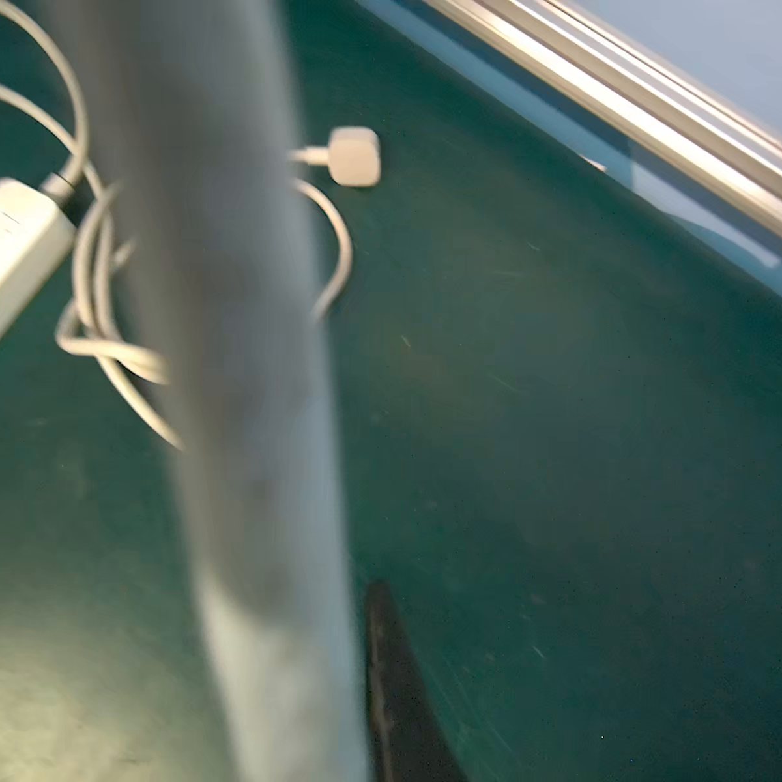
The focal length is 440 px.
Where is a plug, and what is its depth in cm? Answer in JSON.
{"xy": [350, 153], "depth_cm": 29.6}
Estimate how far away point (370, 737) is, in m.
0.063
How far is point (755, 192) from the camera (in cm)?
26.4
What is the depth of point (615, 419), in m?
0.286
